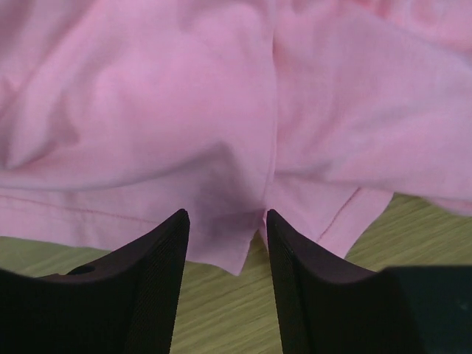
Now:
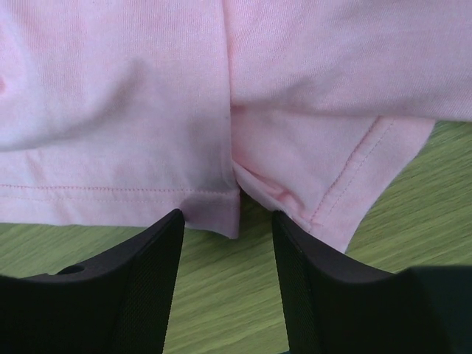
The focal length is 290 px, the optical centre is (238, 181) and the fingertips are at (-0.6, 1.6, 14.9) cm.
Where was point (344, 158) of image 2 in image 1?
[333, 214]
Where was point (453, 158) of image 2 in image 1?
[402, 216]
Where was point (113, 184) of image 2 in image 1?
[143, 215]
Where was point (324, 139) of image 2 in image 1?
[322, 200]
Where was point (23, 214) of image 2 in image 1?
[39, 231]
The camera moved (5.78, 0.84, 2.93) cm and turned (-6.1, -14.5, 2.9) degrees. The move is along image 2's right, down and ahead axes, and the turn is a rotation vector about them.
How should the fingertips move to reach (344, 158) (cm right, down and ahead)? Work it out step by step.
Same point in image 1: (333, 214)
Lens distortion: small
Without the rotation = (333, 214) rotated by (6.1, 14.5, -2.9) degrees = (424, 178)
Disparity in x = 424 - 344 = 80 px
Pixels from centre = 424 - 238 = 186 px
Depth = (focal length * move right - pixels from centre * move ahead) / disparity = (290 * 5.78 - 186 * 2.93) / 80 = (1676.2 - 544.98) / 80 = 1131.22 / 80 = 14.1 cm
Right of the camera = (x - centre x) * depth / focal length = (344 - 238) * 14.1 / 290 = 5.2 cm
Down from the camera = (y - centre y) * depth / focal length = (158 - 181) * 14.1 / 290 = -1.1 cm
From the fingertips = (right, down, depth) - fingertips = (5.2, -1.1, 14.1) - (-0.6, 1.6, 14.9) = (5.8, -2.7, -0.8) cm
Between the fingers? no
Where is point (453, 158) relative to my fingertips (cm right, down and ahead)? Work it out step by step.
Same point in image 1: (402, 216)
Lens distortion: small
Without the rotation = (402, 216) rotated by (6.1, 14.5, -2.9) degrees = (517, 177)
Disparity in x = 517 - 453 = 64 px
Pixels from centre = 517 - 238 = 279 px
Depth = (focal length * move right - pixels from centre * move ahead) / disparity = (290 * 5.78 - 279 * 2.93) / 64 = (1676.2 - 817.47) / 64 = 858.73 / 64 = 13.4 cm
Right of the camera: about 10.1 cm
Down from the camera: about -1.1 cm
From the fingertips = (right, down, depth) - fingertips = (10.1, -1.1, 13.4) - (-0.6, 1.6, 14.9) = (10.7, -2.7, -1.5) cm
Between the fingers? no
